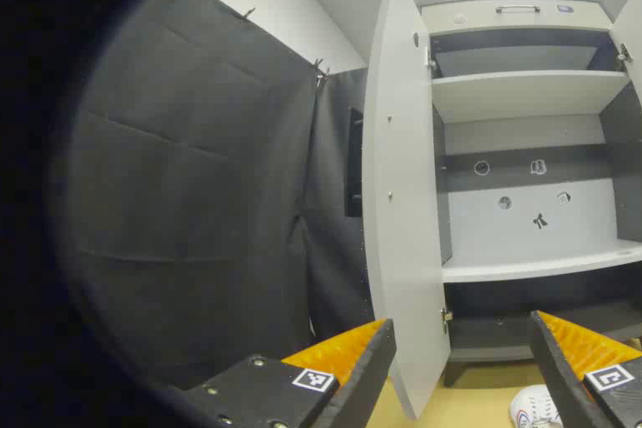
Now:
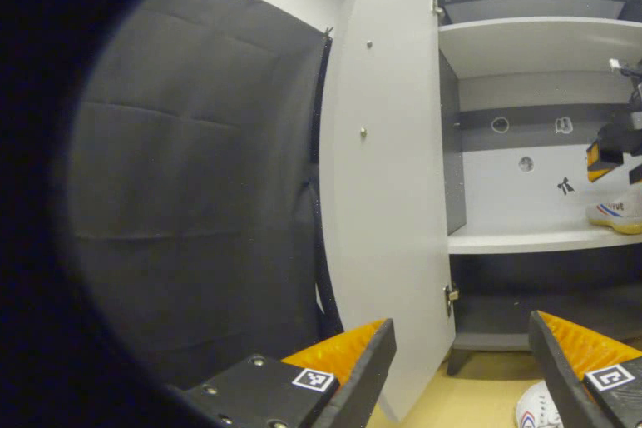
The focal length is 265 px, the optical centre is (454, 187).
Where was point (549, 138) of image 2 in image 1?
[525, 179]
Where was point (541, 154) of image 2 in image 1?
[518, 193]
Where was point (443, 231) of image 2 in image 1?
[438, 263]
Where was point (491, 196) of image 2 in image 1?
[474, 231]
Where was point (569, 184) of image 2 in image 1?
[543, 219]
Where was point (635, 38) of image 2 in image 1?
[604, 86]
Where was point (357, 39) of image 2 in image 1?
[381, 114]
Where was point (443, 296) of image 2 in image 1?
[440, 316]
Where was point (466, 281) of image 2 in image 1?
[456, 306]
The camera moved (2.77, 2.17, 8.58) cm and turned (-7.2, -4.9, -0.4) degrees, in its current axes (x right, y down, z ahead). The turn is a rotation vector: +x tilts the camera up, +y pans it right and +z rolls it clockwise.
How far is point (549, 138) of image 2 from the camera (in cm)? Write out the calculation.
Same point in image 1: (525, 179)
Lens distortion: too large to triangulate
Depth by eye ≈ 64.7 cm
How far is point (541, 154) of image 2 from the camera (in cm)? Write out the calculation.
Same point in image 1: (518, 193)
Lens distortion: small
With the camera's turn undone = (518, 193) rotated by (7.2, 4.9, 0.4) degrees = (543, 160)
Parallax in y = 160 - 154 = 6 px, too small to triangulate
Depth by eye ≈ 65.1 cm
